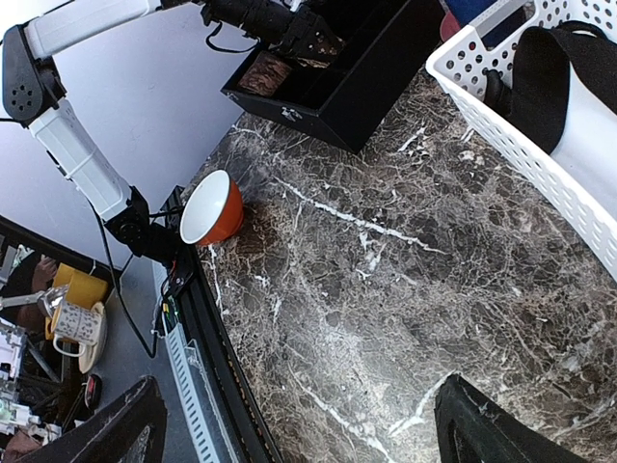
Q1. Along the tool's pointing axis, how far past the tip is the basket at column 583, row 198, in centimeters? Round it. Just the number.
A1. 6

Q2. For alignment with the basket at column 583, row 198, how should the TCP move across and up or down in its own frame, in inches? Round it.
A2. right: 6, then up: 2

